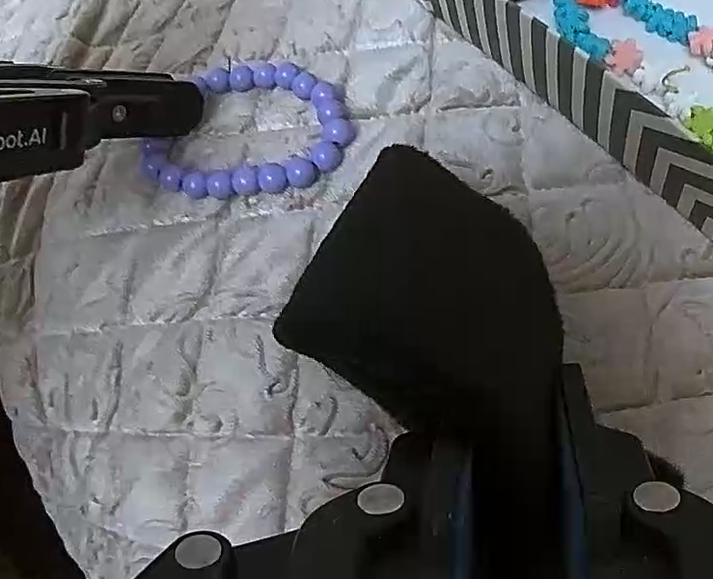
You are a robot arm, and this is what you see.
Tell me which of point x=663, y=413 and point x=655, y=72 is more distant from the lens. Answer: The more distant is point x=655, y=72.
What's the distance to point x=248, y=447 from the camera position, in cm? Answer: That's 16.0 centimeters.
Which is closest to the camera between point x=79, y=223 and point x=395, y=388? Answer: Point x=395, y=388 is closer.
